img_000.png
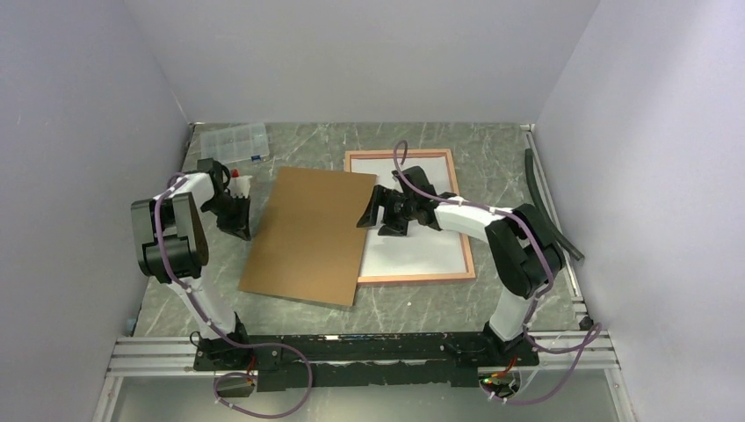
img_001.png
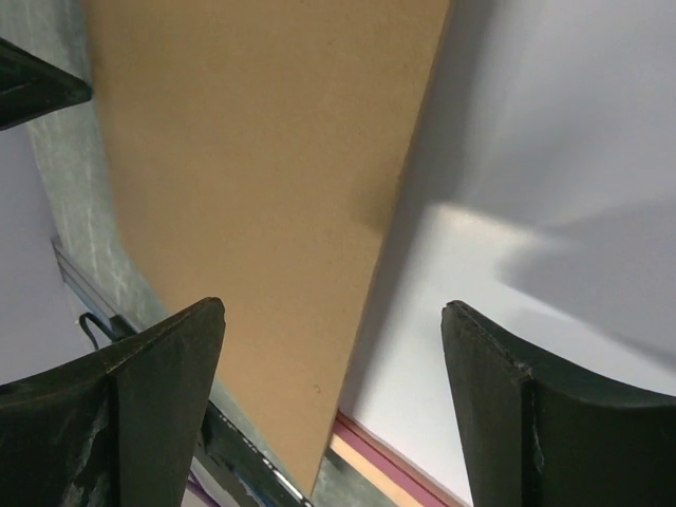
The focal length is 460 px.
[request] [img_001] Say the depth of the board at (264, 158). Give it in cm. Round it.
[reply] roughly 21 centimetres
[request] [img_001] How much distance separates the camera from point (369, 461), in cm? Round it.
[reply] roughly 24 centimetres
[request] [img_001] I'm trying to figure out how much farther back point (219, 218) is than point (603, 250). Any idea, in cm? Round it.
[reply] roughly 13 centimetres
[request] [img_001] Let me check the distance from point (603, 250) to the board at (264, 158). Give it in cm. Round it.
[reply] roughly 14 centimetres
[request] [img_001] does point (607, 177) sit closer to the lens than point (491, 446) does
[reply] no
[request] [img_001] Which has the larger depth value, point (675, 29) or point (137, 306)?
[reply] point (137, 306)
